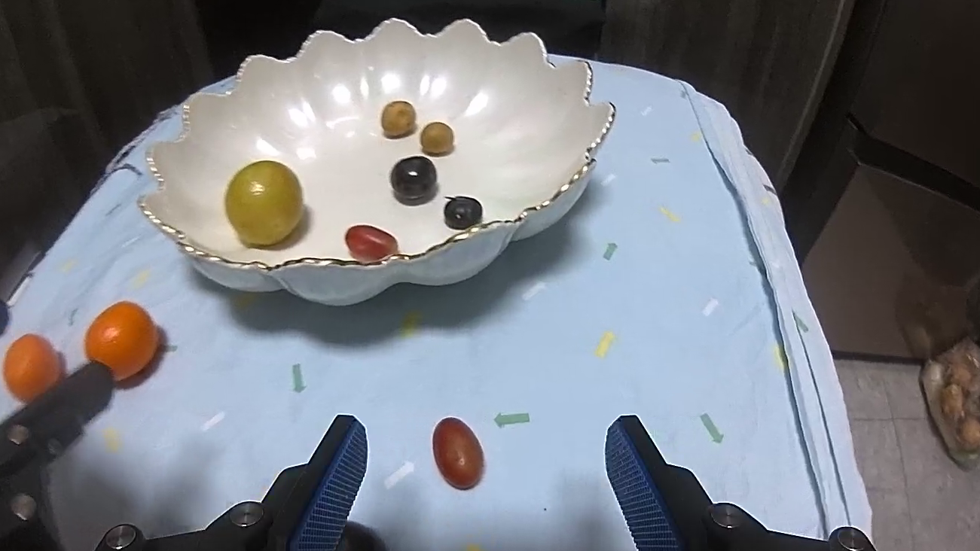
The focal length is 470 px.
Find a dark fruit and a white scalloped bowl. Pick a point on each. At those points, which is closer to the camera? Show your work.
Dark fruit: at (413, 178), depth ≈ 26.0 cm
White scalloped bowl: at (526, 126), depth ≈ 30.1 cm
Comparison: 26.0 < 30.1
Closer to the camera: dark fruit
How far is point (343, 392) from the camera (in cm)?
20.1
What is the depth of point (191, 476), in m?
0.168
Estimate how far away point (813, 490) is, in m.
0.160
